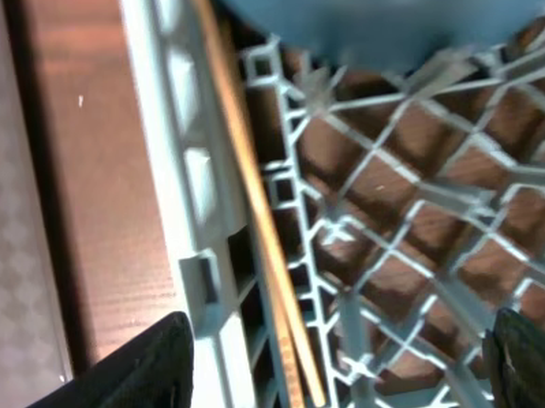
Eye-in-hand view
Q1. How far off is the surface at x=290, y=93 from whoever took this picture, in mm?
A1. Approx. 232 mm

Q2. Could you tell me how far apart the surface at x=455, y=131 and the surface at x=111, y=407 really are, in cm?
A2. Approx. 21.8 cm

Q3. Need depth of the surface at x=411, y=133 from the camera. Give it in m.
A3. Approx. 0.237 m

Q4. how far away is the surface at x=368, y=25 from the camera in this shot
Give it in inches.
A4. Approx. 6.4 in

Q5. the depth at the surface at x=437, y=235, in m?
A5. Approx. 0.244 m

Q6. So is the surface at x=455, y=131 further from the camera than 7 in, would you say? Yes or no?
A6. Yes

